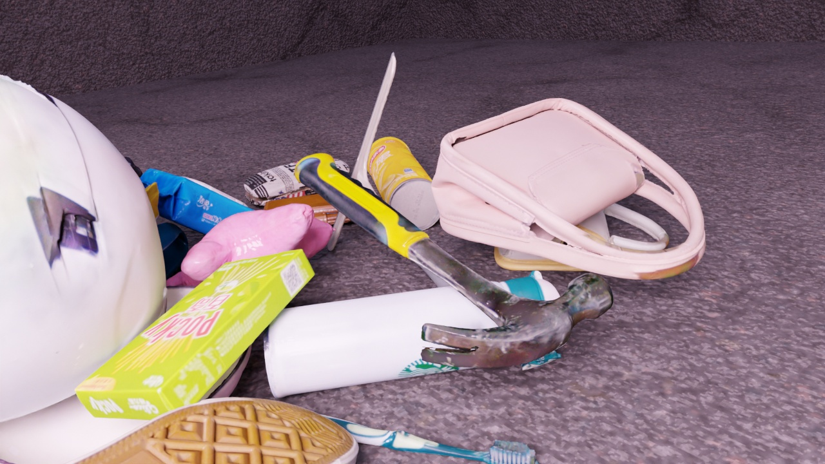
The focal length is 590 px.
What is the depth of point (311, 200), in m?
0.755
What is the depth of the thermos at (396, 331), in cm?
45.3
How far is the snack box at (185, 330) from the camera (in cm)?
41.4
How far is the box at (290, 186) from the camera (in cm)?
87.3
